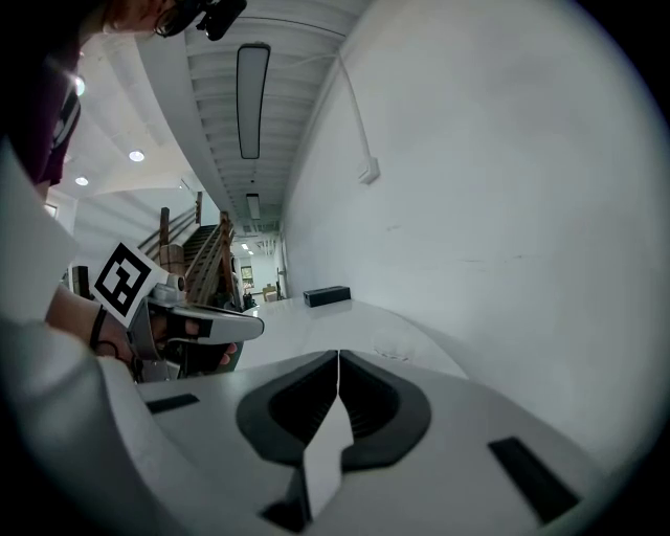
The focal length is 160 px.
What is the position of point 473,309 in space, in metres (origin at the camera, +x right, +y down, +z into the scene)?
(0.330, 0.086, 0.308)

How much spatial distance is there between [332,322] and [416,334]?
29.0cm

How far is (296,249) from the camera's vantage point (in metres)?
2.164

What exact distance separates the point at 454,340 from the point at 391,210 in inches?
18.30

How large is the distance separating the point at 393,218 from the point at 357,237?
24.9 centimetres

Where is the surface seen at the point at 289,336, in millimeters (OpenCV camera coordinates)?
(-154, 201, 474)

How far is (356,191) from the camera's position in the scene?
2.319 ft

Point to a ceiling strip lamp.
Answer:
(249, 99)

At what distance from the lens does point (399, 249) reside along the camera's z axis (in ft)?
1.718

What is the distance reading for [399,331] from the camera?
0.420 metres

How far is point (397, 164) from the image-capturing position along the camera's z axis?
0.462 metres

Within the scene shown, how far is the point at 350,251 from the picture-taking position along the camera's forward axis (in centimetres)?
84.4

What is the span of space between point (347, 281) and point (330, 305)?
18.0cm

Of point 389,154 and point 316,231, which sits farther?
point 316,231

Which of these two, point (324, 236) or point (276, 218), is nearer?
point (324, 236)

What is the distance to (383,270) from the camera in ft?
2.013

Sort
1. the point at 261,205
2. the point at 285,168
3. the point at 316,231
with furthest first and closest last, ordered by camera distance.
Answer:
the point at 261,205, the point at 285,168, the point at 316,231

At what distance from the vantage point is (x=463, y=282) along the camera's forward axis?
33.1cm
